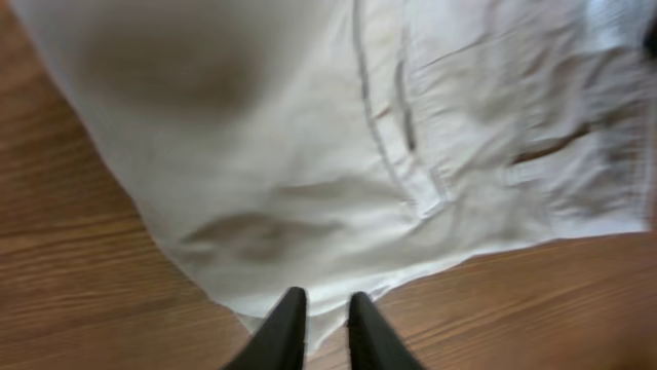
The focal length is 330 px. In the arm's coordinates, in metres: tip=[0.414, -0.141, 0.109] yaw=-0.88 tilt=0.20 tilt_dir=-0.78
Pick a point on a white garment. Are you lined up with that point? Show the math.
White garment: pixel (414, 97)
Going straight down, the gripper lands at: (291, 164)
Gap right in the image ≈ 0.075 m
Gap up in the image ≈ 0.036 m
Image right, in the arm's axes = (cos(yaw), sin(yaw)) = (cos(-0.88), sin(-0.88)) = (0.637, -0.771)
Image up, in the arm's axes = (-sin(yaw), cos(yaw)) = (0.771, 0.637)
Move = gap right × image right + gap up × image up = 0.075 × (0.637, -0.771) + 0.036 × (0.771, 0.637) = (0.076, -0.035) m
Goal = tip + move = (0.414, -0.141) + (0.076, -0.035) = (0.490, -0.176) m
Length of the move = √(0.076² + (-0.035)²) = 0.084 m
Lined up (within 0.02 m)? 0.084 ≥ 0.02, so no
